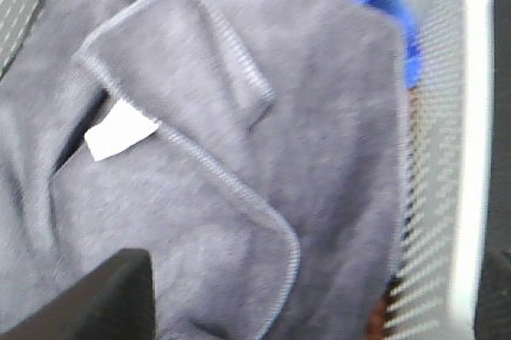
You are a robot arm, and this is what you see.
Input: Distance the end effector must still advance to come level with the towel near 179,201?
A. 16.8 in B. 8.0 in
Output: B
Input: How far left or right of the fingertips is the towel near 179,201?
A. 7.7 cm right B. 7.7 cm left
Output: B
